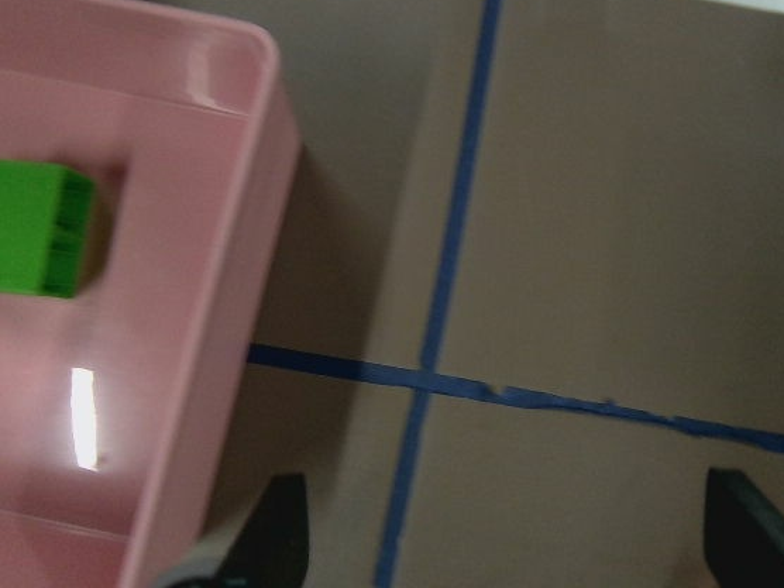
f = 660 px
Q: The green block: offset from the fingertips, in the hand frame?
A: 8.1 inches to the left, then 2.5 inches up, then 6.2 inches forward
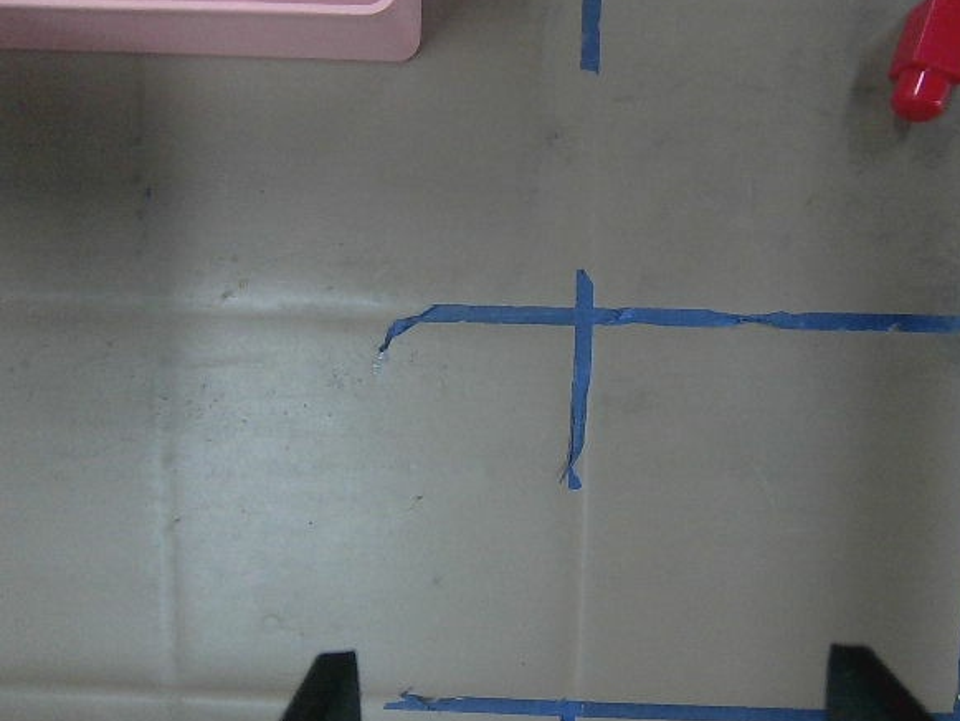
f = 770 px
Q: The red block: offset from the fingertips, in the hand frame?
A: 7.7 inches to the right, then 8.2 inches up, then 9.9 inches forward
